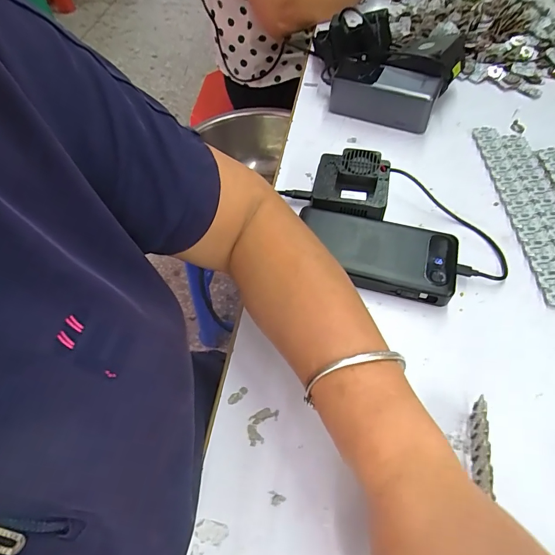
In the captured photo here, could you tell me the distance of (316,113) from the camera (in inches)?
20.95

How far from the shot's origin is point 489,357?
0.32 meters

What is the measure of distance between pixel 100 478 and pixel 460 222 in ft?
1.27

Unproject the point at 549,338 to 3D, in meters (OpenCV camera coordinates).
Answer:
(0.240, 0.054, 0.333)

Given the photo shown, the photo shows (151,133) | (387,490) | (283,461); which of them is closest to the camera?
(387,490)

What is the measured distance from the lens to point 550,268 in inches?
14.45

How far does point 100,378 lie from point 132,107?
0.461ft

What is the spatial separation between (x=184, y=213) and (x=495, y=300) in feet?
0.98

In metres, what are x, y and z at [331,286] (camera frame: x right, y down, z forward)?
(0.035, 0.006, 0.247)

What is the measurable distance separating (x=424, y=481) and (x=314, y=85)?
1.750ft

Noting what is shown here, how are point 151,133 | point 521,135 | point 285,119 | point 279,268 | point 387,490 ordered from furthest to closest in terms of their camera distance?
point 285,119
point 521,135
point 279,268
point 151,133
point 387,490

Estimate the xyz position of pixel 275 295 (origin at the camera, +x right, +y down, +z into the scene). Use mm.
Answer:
(-2, 12, 258)

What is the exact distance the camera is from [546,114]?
50.6cm

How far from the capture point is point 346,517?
0.26 meters

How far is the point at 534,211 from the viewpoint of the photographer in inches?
16.07

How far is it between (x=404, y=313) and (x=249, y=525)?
8.39 inches

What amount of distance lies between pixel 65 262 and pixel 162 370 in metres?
0.08

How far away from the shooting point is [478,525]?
17.5 centimetres

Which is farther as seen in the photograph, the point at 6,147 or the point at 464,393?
the point at 464,393

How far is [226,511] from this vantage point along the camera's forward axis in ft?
0.90

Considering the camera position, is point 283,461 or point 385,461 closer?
point 385,461

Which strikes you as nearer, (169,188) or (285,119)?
(169,188)

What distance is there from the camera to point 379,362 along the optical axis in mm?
224
